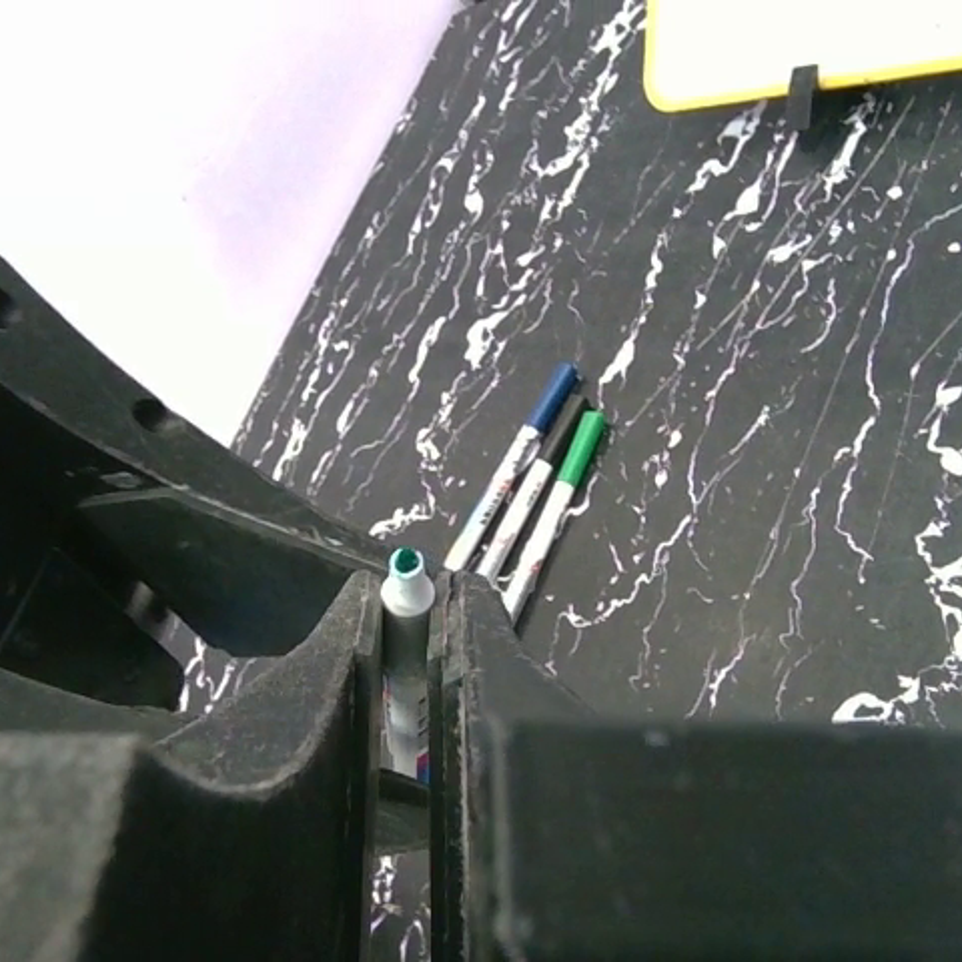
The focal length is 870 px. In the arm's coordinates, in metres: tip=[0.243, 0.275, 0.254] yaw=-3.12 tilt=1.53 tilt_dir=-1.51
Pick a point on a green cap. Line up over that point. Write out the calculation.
Green cap: at (590, 431)
Going straight down, the gripper lands at: (897, 844)
Gap right in the picture: about -0.087 m
Gap up in the picture: about 0.222 m
Picture right, in the arm's axes = (cos(yaw), sin(yaw)) = (cos(-3.12), sin(-3.12)) = (-1.000, -0.022)
Picture up, in the arm's axes = (-sin(yaw), cos(yaw)) = (0.022, -1.000)
Move = gap right * picture right + gap up * picture up = -0.087 * (-1.000, -0.022) + 0.222 * (0.022, -1.000) = (0.092, -0.220) m
Target = tip + move = (0.243, 0.275) + (0.092, -0.220) = (0.335, 0.055) m
Length of the move = sqrt(0.092^2 + (-0.220)^2) = 0.238 m
Lined up to begin with (within 0.02 m)? 0.238 >= 0.02, so no
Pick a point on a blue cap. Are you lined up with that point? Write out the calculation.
Blue cap: at (566, 375)
Going straight down, the gripper lands at: (897, 844)
Gap right in the picture: about -0.096 m
Gap up in the picture: about 0.268 m
Picture right, in the arm's axes = (cos(yaw), sin(yaw)) = (cos(-3.12), sin(-3.12)) = (-1.000, -0.022)
Picture up, in the arm's axes = (-sin(yaw), cos(yaw)) = (0.022, -1.000)
Move = gap right * picture right + gap up * picture up = -0.096 * (-1.000, -0.022) + 0.268 * (0.022, -1.000) = (0.102, -0.266) m
Target = tip + move = (0.243, 0.275) + (0.102, -0.266) = (0.345, 0.009) m
Length of the move = sqrt(0.102^2 + (-0.266)^2) = 0.285 m
Lined up (within 0.02 m)? 0.285 >= 0.02, so no
